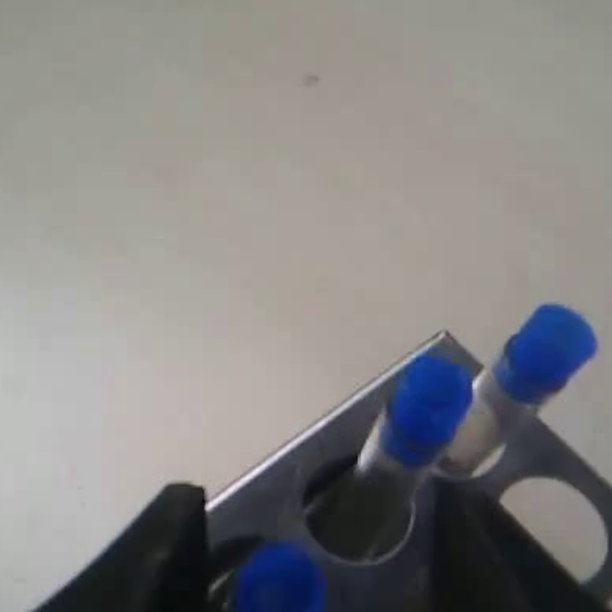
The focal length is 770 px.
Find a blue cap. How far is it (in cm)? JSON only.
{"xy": [553, 344], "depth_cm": 13.0}
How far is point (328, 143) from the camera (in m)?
0.334
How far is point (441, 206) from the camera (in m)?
0.315
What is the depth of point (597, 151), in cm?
33.7
